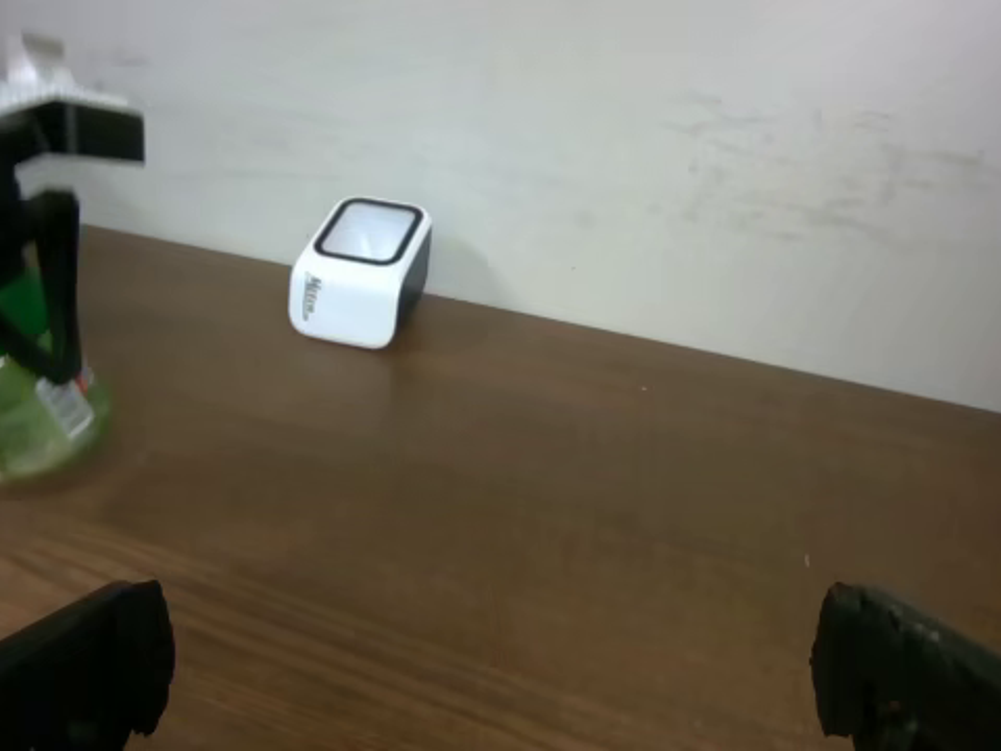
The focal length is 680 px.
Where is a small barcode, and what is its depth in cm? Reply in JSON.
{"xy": [63, 399], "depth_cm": 29.4}
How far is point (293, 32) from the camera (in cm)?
59.1
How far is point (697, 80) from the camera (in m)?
0.525
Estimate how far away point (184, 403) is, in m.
0.449
